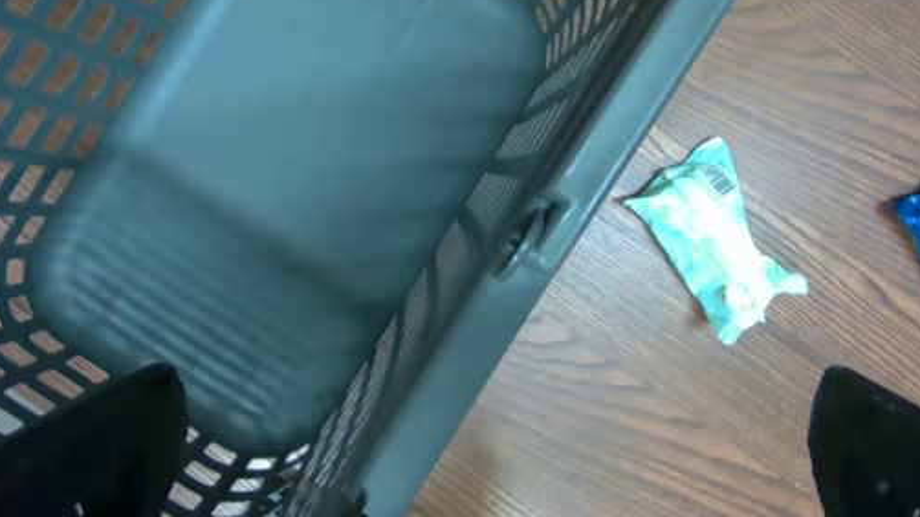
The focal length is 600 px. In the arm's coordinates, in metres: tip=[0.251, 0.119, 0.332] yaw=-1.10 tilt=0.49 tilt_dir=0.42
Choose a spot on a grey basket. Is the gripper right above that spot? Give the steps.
Grey basket: at (290, 77)
Where the gripper would land: (480, 319)
Error right in the image ≈ -0.132 m
Error up in the image ≈ 0.121 m
Image right, in the arm's axes = (cos(yaw), sin(yaw)) = (cos(-1.10), sin(-1.10)) = (0.454, -0.891)
Image up, in the arm's axes = (-sin(yaw), cos(yaw)) = (0.891, 0.454)
Move = error right * image right + error up * image up = -0.132 * (0.454, -0.891) + 0.121 * (0.891, 0.454) = (0.048, 0.173) m
Target = tip + move = (0.251, 0.119) + (0.048, 0.173) = (0.299, 0.292) m
Length of the move = sqrt(0.048^2 + 0.173^2) = 0.180 m
Lined up (within 0.02 m)? 0.180 >= 0.02, so no
